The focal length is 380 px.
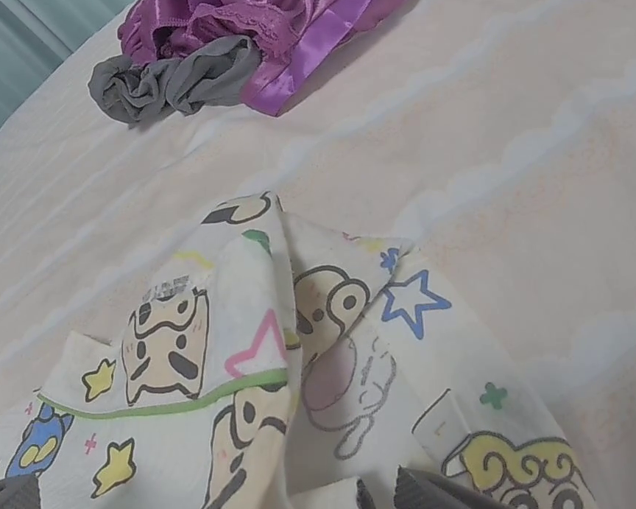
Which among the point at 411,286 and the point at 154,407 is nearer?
the point at 154,407

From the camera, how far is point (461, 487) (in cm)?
7.8

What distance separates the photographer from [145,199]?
247 mm

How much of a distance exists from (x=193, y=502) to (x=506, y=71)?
225mm

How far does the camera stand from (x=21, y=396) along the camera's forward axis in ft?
0.62

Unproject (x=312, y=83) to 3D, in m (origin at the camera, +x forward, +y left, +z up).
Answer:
(0.242, 0.000, 0.110)

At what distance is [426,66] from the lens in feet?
0.69

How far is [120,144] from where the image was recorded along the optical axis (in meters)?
0.33

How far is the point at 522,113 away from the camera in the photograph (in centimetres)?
16.6

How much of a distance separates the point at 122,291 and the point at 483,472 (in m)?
0.20

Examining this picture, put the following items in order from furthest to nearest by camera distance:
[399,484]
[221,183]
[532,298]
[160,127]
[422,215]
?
[160,127] > [221,183] > [422,215] > [532,298] > [399,484]

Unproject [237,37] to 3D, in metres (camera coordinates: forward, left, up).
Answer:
(0.239, 0.047, 0.148)

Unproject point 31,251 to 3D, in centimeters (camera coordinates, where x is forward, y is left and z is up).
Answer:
(29.5, 26.9, 0.8)

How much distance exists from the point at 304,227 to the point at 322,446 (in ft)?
0.25

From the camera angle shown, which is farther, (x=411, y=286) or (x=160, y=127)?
(x=160, y=127)

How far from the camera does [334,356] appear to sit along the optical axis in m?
0.14

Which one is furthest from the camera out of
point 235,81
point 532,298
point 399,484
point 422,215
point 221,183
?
point 235,81

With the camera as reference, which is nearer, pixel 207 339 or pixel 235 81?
pixel 207 339

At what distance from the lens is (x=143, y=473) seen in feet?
0.31

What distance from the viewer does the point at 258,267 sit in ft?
0.35

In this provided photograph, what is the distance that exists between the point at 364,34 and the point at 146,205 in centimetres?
19.1

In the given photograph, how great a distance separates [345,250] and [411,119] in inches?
3.46

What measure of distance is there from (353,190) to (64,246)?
0.24 m
